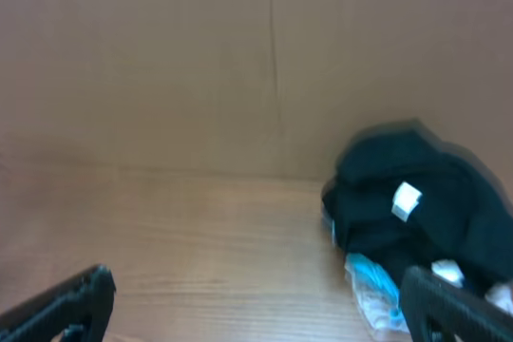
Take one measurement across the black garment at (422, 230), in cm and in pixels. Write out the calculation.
Actual span ~ 18.7 cm
Endpoints: (392, 277), (466, 163)
Apparent span = sqrt((466 - 392)**2 + (277 - 163)**2) = 136 px
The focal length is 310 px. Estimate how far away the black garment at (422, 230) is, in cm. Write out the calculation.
Depth = focal length * actual span / apparent span = 310 * 18.7 / 136 = 42.6 cm
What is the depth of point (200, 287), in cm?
57.6
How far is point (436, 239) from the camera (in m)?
0.40
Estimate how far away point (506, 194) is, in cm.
60.7
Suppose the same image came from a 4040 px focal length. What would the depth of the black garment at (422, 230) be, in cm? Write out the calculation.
Depth = focal length * actual span / apparent span = 4040 * 18.7 / 136 = 555.5 cm
